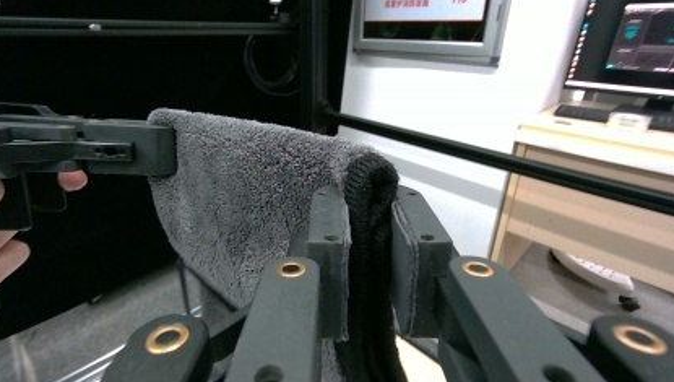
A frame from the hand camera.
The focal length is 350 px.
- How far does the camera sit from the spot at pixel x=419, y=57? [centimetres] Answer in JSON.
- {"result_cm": 134.1}
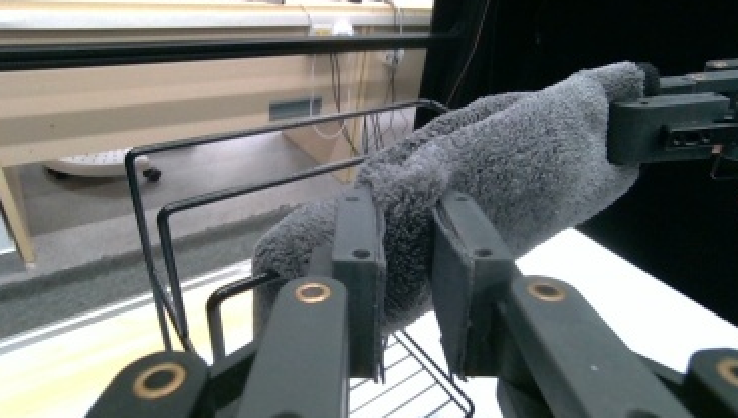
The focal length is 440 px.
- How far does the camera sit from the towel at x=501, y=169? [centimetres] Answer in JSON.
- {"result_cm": 12.5}
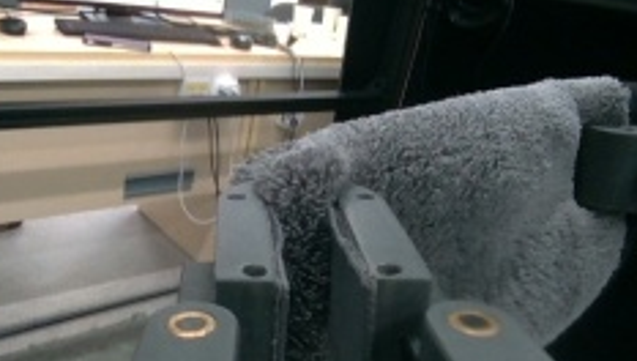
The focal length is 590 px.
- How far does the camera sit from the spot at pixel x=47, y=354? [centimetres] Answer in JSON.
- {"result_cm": 138.7}
